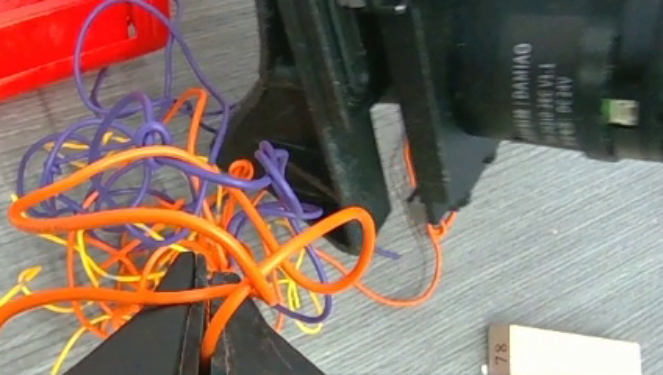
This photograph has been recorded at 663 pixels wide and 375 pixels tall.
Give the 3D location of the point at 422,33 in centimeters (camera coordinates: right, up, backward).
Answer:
(2.0, 3.6, -16.3)

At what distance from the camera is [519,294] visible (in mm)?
330

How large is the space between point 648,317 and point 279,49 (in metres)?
0.272

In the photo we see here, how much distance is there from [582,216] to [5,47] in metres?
0.283

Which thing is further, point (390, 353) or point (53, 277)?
point (390, 353)

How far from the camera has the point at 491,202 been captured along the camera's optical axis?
337 mm

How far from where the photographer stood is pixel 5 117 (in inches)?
9.32

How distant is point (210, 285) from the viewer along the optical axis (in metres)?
0.126

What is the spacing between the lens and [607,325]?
13.80 inches

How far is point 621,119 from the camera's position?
165 millimetres

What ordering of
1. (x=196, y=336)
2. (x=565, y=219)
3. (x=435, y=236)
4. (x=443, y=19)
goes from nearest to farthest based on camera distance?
(x=196, y=336) → (x=443, y=19) → (x=435, y=236) → (x=565, y=219)

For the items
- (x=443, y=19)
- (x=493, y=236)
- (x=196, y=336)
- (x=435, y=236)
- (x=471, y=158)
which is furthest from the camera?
(x=493, y=236)

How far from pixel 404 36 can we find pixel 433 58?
0.035 feet

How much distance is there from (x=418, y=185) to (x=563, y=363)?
156 mm

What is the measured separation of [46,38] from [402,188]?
169 mm

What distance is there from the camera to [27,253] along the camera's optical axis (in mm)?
228

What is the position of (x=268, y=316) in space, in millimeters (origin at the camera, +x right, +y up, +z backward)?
(-26, -51, -267)

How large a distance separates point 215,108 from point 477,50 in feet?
0.441

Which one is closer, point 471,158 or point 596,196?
point 471,158

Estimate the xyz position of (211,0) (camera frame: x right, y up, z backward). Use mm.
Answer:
(-53, 81, -291)

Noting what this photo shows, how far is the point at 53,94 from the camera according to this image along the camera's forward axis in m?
0.248

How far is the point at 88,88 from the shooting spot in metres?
0.254

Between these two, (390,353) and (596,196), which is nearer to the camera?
(390,353)
